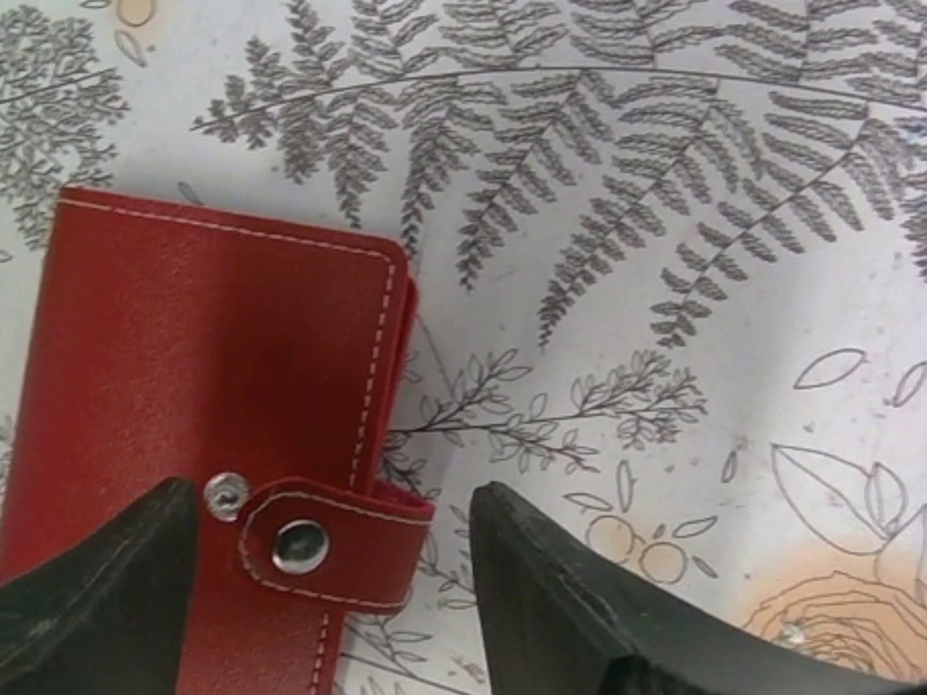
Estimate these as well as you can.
> What distance along the pointing axis separates the jaws from the card holder at (223, 323)?
(a) 3.1 cm
(b) 0.4 cm
(c) 0.8 cm
(d) 1.5 cm
a
> Tell me if the tool tip is pointed at the card holder at (223, 323) with no more than 4 cm of miss.
(a) No
(b) Yes
b
